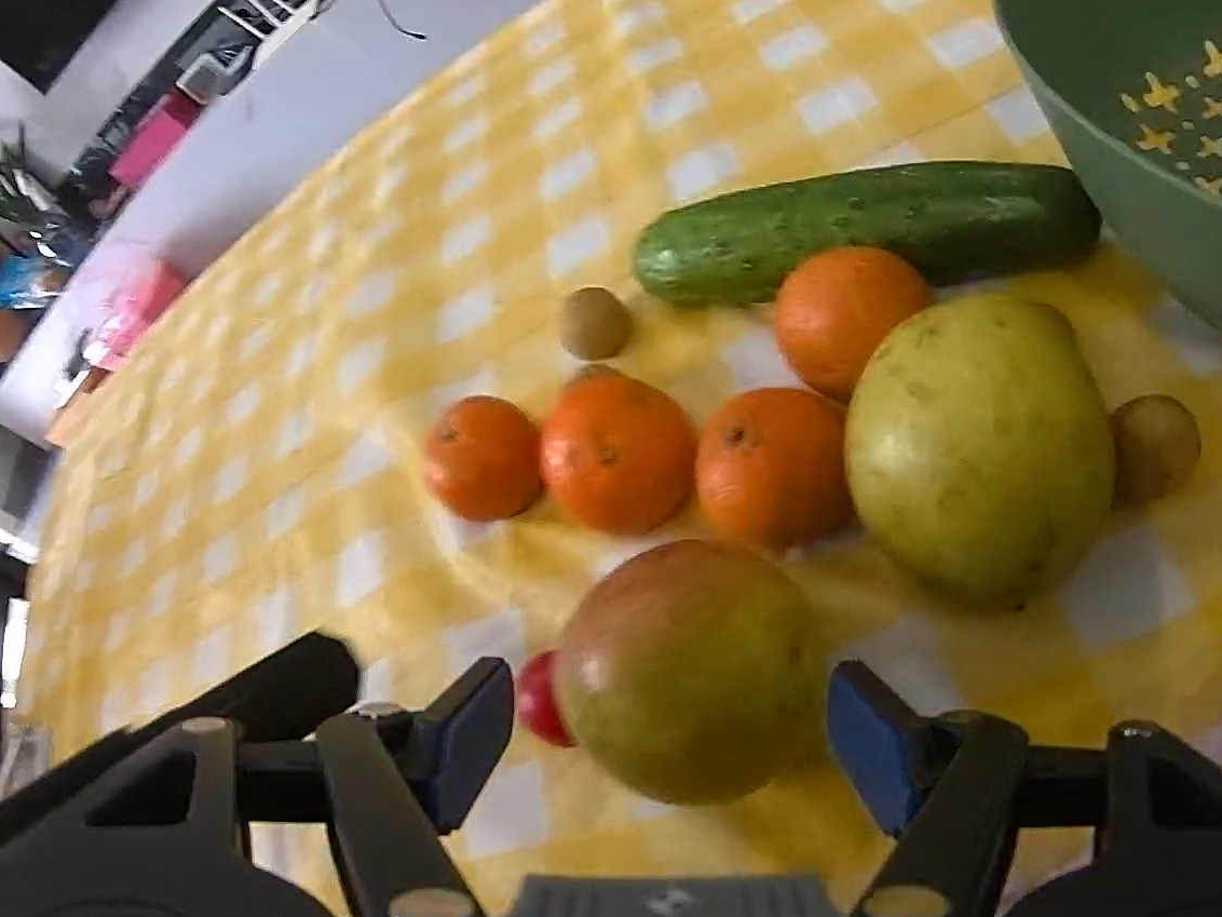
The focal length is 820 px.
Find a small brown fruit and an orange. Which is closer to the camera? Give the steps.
Small brown fruit: pixel (1154, 432), depth ≈ 16.3 cm
Orange: pixel (842, 300), depth ≈ 20.2 cm
Compare the depths: 16.3 < 20.2
Closer: small brown fruit
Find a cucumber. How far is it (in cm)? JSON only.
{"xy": [962, 223], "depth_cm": 20.7}
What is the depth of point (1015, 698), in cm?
17.5
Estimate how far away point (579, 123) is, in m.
0.39
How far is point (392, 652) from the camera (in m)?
0.29
